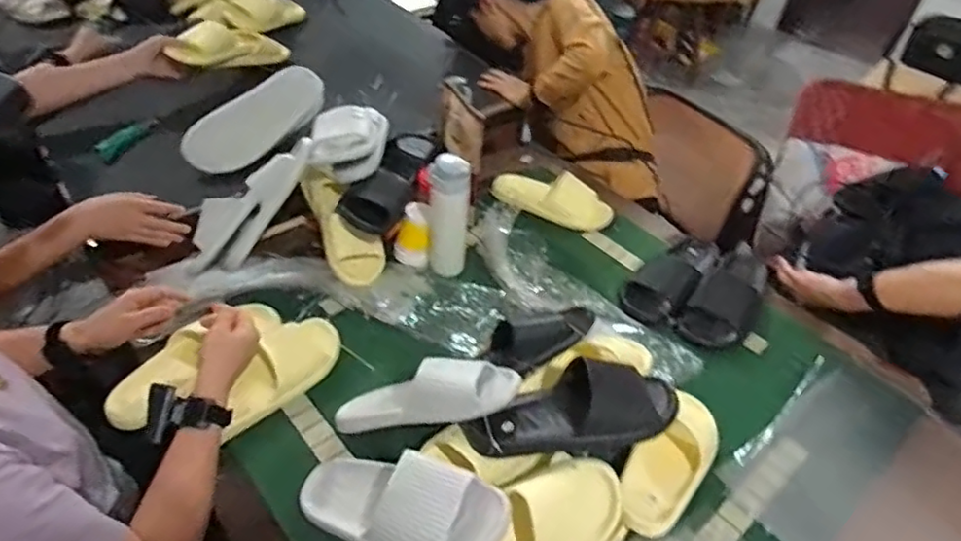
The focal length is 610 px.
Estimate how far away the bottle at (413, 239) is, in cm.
113.0
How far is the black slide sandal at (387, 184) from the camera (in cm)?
117.1
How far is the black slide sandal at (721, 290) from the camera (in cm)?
108.4
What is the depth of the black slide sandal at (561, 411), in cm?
77.6
